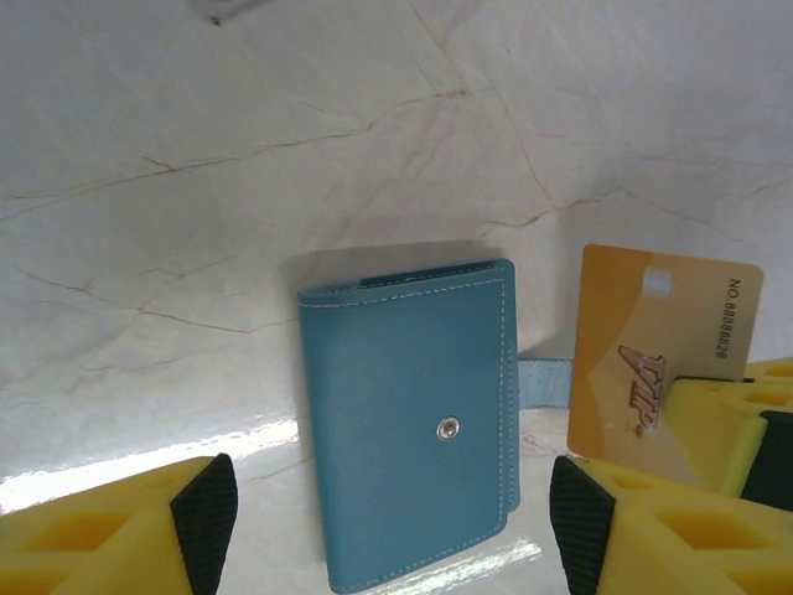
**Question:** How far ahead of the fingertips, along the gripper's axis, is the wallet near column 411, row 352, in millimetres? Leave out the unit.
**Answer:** 64

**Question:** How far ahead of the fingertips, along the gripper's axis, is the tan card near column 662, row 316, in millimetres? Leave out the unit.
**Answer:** 70

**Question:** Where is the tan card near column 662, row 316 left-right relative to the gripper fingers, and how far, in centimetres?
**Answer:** right: 8.8

